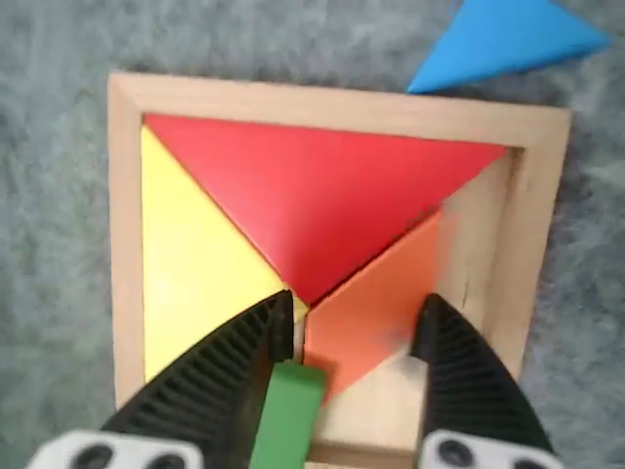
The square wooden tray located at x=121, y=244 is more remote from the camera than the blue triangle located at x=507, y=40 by 2.0 cm.
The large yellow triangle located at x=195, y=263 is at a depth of 12.6 cm.
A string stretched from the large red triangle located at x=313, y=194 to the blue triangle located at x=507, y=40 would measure 6.0 cm.
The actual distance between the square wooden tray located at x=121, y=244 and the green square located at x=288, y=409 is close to 6.7 cm.
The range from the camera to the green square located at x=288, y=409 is 12.5 cm.
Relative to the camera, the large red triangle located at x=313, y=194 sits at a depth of 11.8 cm.
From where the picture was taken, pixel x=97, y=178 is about 13.1 cm away.
